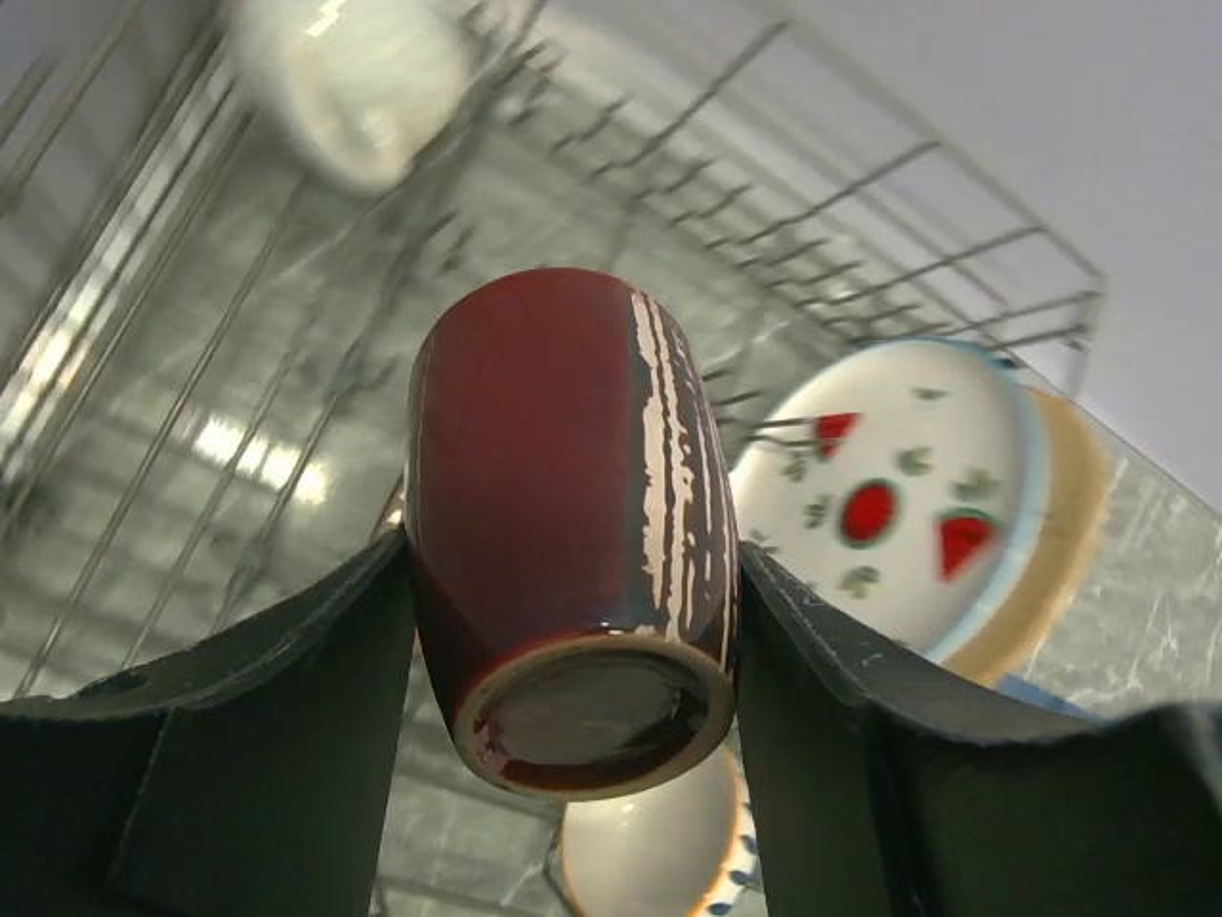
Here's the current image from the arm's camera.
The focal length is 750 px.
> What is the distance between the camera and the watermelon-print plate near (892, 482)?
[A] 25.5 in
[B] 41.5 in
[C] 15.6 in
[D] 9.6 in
C
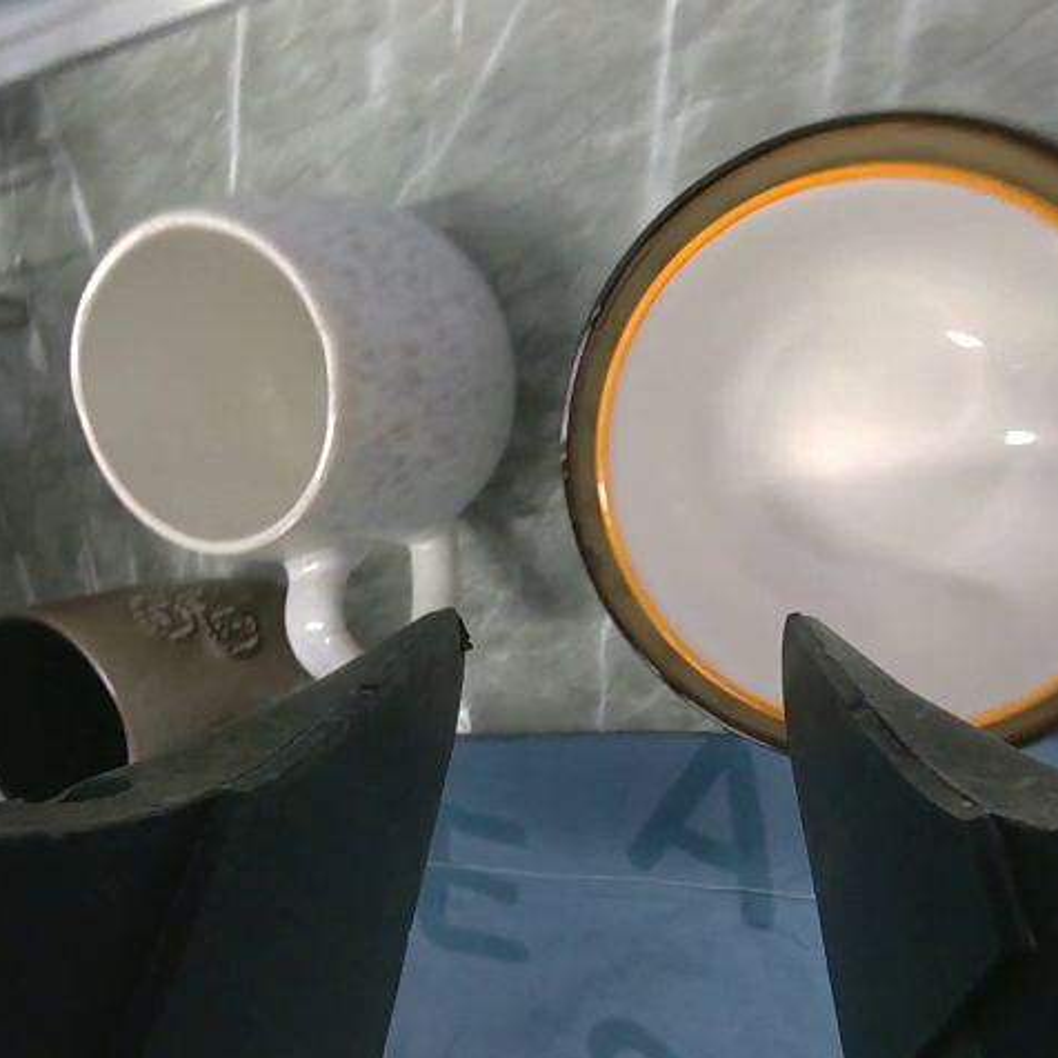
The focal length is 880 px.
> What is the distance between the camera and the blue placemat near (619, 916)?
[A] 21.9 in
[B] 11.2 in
B
